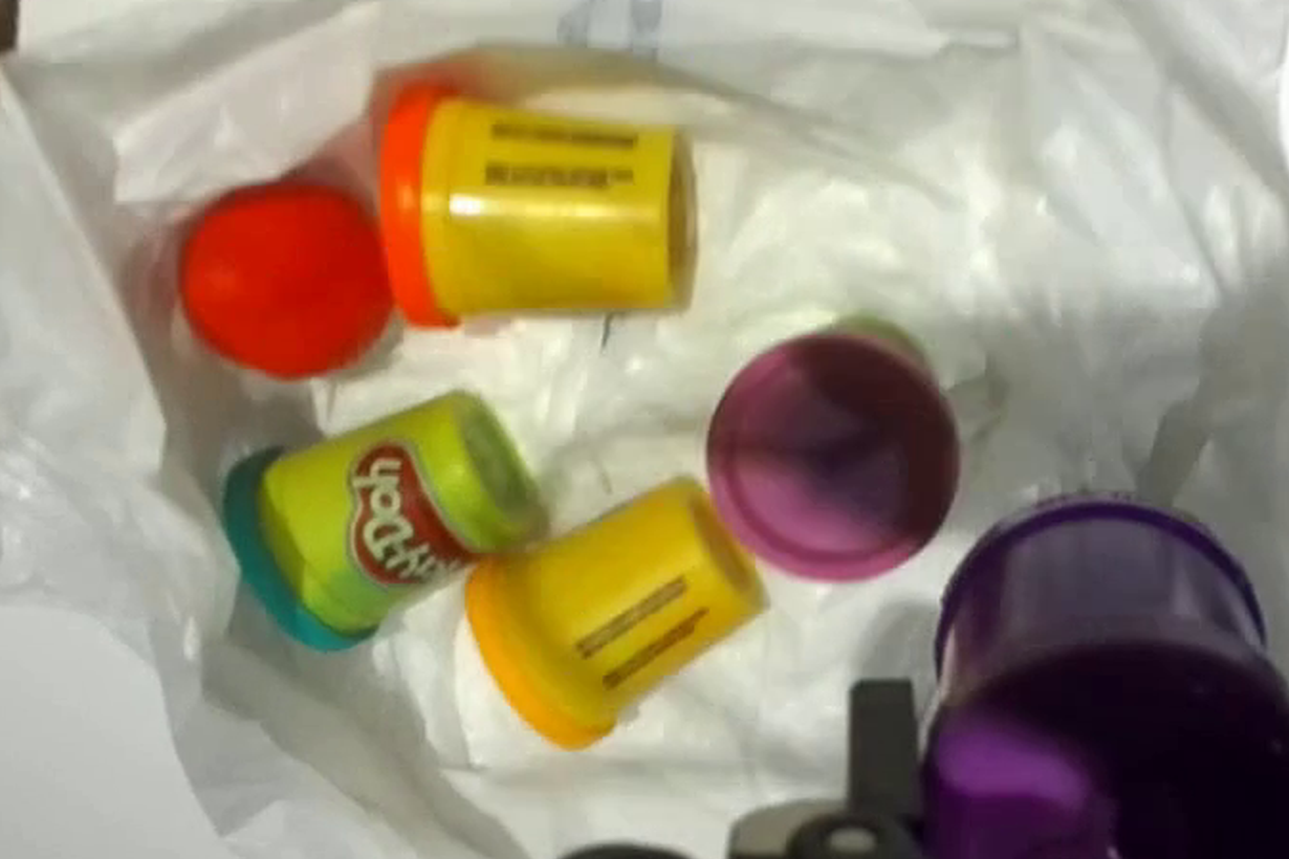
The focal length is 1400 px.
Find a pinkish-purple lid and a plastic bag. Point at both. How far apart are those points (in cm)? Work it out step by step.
Pinkish-purple lid: pixel (834, 431), depth ≈ 28.1 cm
Plastic bag: pixel (962, 64), depth ≈ 27.2 cm
Gap across the image ≈ 7.5 cm
Depth gap = 28.1 - 27.2 = 0.9 cm
Distance = √(gap across the image² + depth gap²) = √(7.5² + 0.9²) = 7.6 cm
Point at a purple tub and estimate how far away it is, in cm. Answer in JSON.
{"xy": [1123, 752], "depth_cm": 15.0}
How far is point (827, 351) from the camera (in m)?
0.28
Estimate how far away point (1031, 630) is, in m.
0.16
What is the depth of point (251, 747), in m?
0.31
